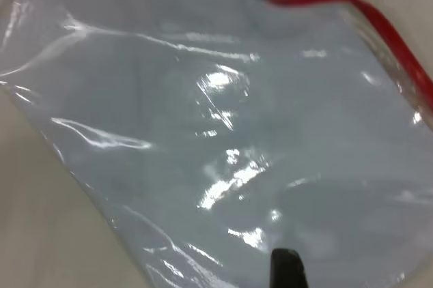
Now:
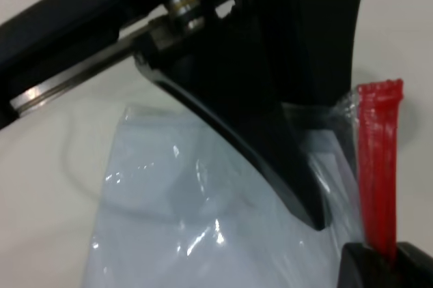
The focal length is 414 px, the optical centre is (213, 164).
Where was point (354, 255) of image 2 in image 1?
on the gripper
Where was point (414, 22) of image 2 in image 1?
out of view
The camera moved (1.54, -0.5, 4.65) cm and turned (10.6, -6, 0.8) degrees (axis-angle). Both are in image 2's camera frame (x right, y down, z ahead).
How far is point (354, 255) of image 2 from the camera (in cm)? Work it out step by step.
In image 1: it moves with the camera, so can't triangulate
Depth by eye ≈ 11.7 cm
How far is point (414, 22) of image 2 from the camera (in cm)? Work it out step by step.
In image 1: out of view, so can't triangulate
Depth by eye ≈ 27.5 cm
